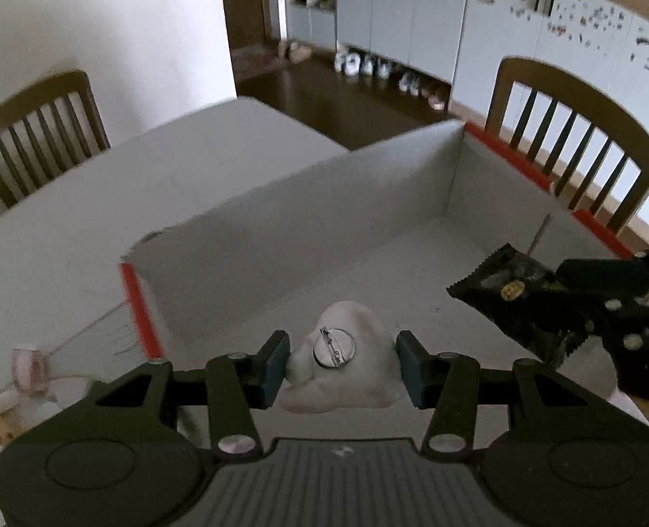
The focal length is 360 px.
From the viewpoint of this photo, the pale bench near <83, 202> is 14.9 inches away.
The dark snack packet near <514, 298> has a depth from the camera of 6.6 inches.
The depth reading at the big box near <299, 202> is 9.2 inches.
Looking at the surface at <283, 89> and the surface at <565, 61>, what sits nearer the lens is the surface at <565, 61>.
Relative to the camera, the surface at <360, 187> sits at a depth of 10.0 inches.
